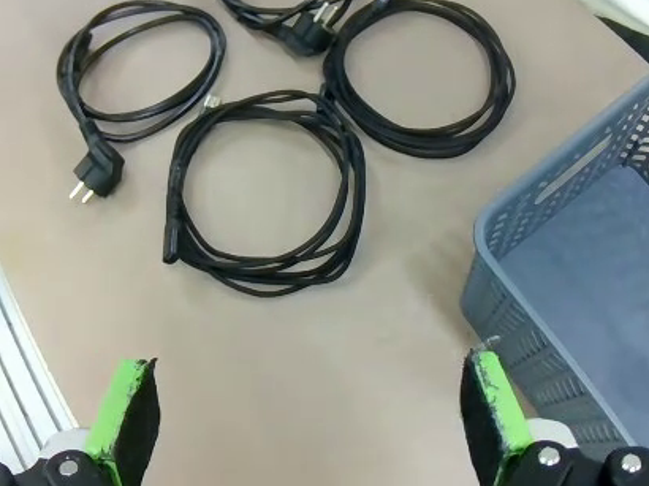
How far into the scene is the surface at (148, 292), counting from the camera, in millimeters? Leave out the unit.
430
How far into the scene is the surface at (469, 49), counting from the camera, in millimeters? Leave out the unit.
494
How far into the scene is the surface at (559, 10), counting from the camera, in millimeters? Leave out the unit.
510
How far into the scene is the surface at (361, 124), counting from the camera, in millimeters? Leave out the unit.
462
